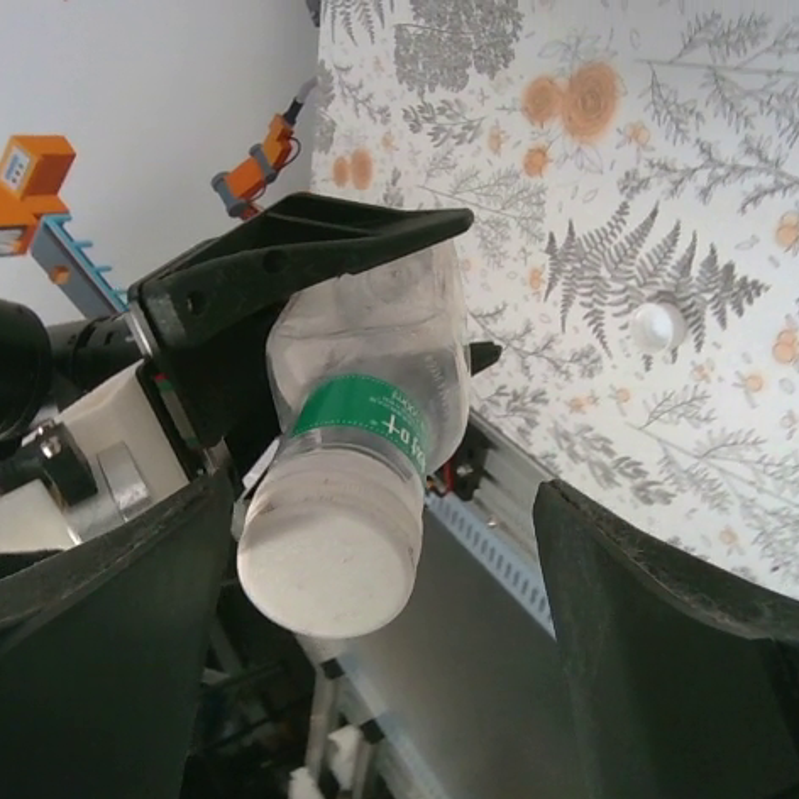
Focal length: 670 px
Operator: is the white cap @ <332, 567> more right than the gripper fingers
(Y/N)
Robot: N
